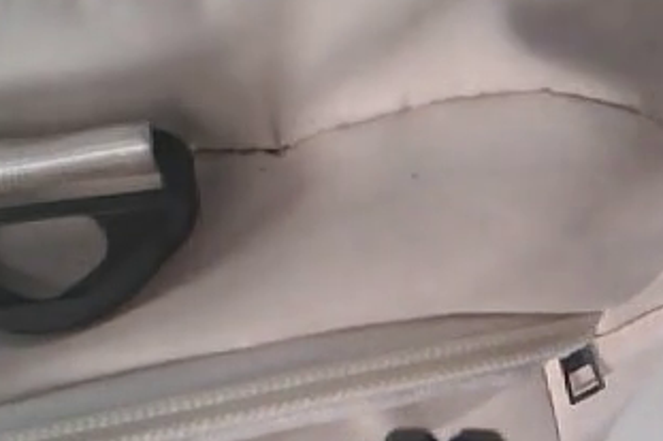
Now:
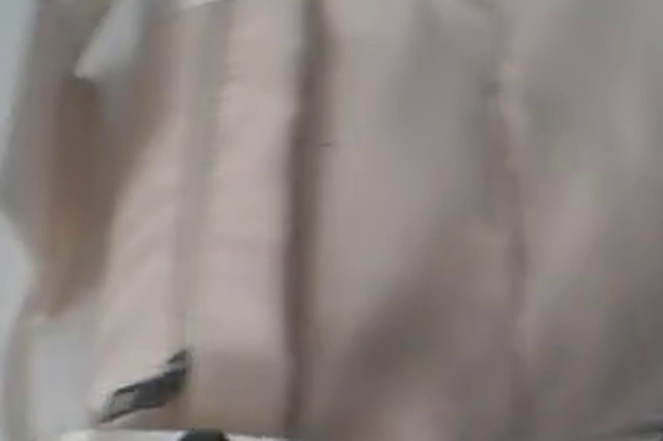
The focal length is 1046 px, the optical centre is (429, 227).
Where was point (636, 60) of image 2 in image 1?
out of view
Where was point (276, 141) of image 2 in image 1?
out of view
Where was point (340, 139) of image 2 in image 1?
out of view
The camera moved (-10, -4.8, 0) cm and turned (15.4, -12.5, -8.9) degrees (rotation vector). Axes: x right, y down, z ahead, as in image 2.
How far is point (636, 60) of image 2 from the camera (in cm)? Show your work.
In image 1: out of view, so can't triangulate
Depth by eye ≈ 33.6 cm
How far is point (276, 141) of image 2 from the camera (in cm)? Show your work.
In image 1: out of view, so can't triangulate
Depth by eye ≈ 32.6 cm
